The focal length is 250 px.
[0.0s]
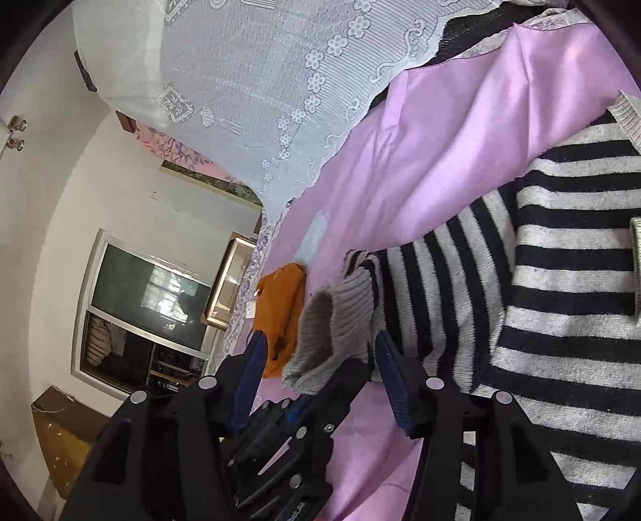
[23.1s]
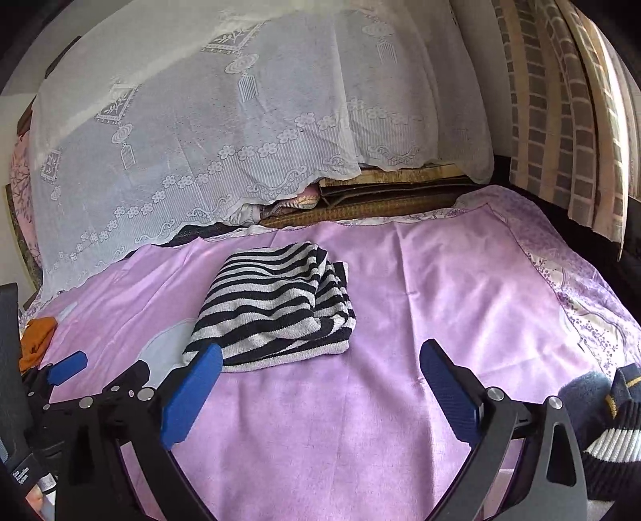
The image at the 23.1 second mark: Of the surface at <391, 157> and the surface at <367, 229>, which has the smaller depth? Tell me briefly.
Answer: Going with the surface at <367, 229>.
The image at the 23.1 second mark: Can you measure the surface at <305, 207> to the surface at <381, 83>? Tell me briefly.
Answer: About 40.8cm, straight-line.
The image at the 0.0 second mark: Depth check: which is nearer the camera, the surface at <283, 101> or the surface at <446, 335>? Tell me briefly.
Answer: It's the surface at <446, 335>.
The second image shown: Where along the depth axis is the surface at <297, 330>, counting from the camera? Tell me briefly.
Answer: That's 26.4cm.
